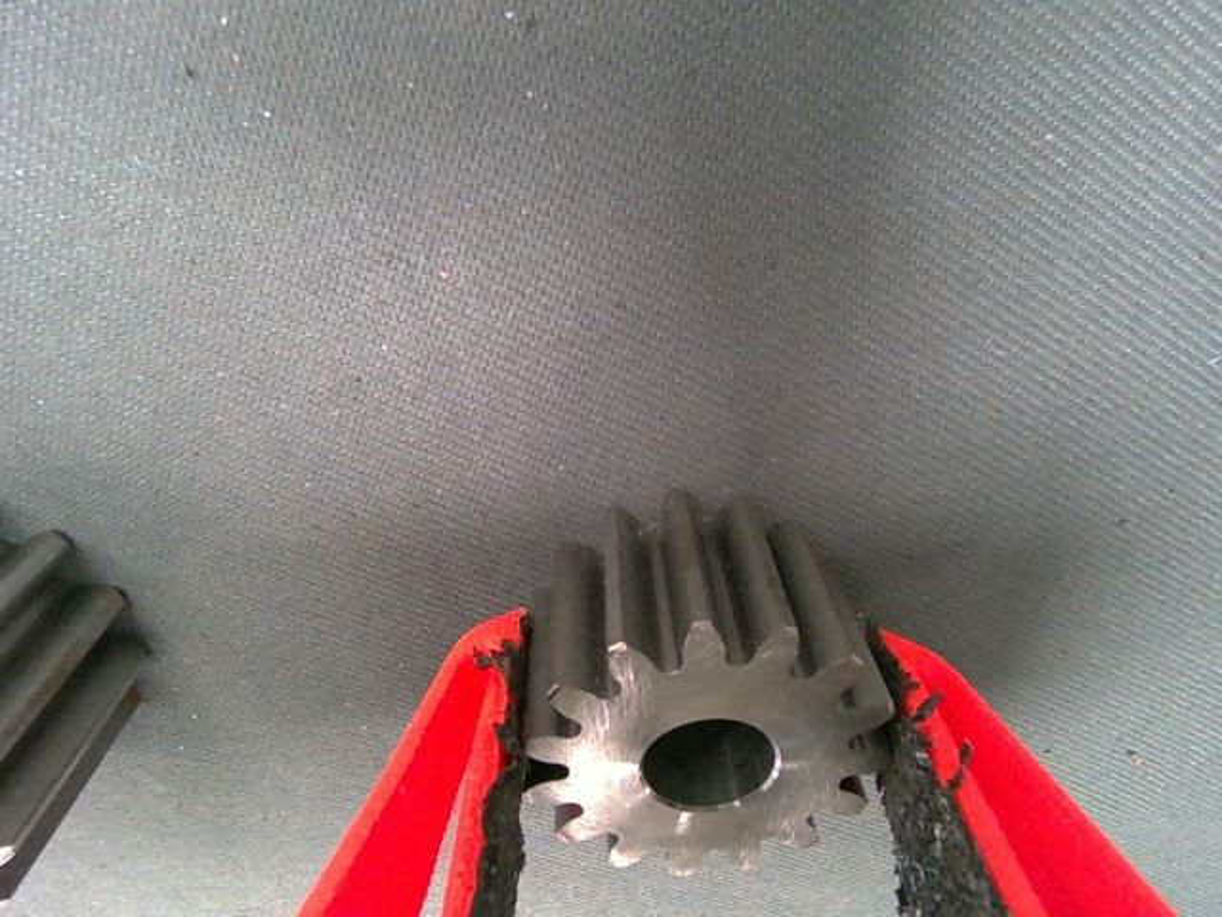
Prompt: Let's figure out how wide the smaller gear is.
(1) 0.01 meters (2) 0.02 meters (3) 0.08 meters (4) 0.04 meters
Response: (4) 0.04 meters

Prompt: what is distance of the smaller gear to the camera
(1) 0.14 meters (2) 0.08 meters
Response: (2) 0.08 meters

